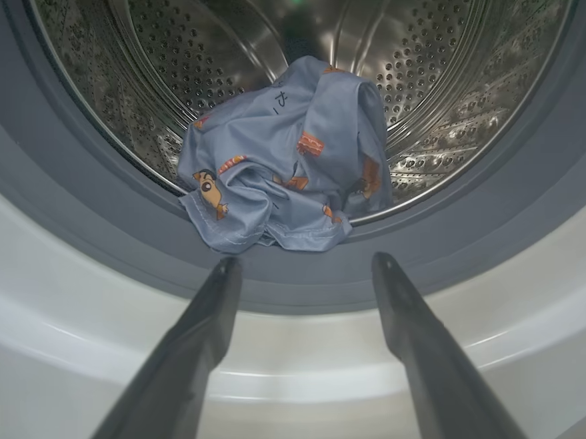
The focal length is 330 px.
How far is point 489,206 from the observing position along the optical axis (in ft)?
0.580

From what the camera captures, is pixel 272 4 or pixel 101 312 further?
pixel 272 4

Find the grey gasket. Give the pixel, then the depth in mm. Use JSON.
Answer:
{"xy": [89, 193], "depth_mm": 167}

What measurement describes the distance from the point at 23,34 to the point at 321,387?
0.858 ft

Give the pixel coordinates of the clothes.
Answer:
(289, 160)

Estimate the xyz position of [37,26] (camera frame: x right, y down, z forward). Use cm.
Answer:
(-11.9, -8.9, 15.2)

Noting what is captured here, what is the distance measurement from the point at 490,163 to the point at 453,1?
0.355 m

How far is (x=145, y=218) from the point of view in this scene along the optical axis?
186 mm

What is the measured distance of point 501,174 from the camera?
0.178 metres

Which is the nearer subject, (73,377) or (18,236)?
(18,236)

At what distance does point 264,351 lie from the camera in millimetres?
221

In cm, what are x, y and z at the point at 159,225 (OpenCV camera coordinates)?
(-7.4, 0.3, 19.1)

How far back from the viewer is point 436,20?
1.412ft

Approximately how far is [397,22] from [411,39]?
0.032 metres

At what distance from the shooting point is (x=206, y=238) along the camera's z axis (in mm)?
202

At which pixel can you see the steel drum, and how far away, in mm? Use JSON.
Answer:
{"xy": [457, 72], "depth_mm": 457}

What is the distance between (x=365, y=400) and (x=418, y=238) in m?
0.124

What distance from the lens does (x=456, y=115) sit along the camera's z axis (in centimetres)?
44.8

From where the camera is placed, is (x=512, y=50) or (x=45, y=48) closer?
(x=45, y=48)

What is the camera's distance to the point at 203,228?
203 mm
